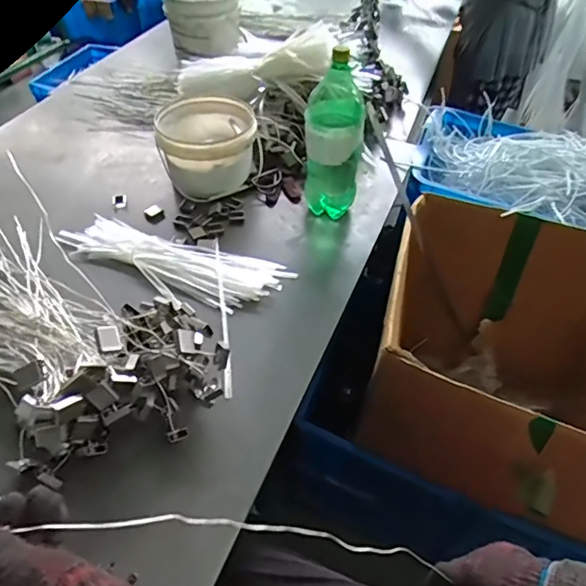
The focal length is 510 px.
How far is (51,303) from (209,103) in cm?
60.9

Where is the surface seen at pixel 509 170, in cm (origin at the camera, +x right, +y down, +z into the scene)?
(54.2, -30.7, 127.1)

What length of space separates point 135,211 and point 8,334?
0.427m

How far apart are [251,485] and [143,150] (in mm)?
928

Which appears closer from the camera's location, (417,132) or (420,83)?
(417,132)

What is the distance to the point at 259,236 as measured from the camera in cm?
104.6

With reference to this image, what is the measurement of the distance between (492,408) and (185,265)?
22.40 inches

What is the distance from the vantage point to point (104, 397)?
62.0 cm

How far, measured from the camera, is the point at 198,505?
635mm

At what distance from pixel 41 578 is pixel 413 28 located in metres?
2.814

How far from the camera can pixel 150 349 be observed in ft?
2.268

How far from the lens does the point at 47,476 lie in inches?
25.09

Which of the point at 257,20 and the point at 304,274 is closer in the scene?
the point at 304,274

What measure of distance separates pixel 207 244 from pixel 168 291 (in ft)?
0.468

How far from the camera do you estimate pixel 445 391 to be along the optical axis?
0.776m

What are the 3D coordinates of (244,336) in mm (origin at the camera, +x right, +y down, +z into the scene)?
(-81, 73, 845)

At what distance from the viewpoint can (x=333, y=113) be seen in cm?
100.7

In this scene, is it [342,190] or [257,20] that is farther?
[257,20]

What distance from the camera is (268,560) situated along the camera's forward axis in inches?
24.70

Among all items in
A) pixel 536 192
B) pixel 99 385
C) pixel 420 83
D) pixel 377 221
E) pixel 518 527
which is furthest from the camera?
pixel 420 83

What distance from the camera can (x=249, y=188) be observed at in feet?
3.750

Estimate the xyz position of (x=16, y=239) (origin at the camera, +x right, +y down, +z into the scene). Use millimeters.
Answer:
(-523, -102, 960)

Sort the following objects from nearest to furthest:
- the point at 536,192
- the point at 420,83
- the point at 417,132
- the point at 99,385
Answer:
1. the point at 99,385
2. the point at 536,192
3. the point at 417,132
4. the point at 420,83
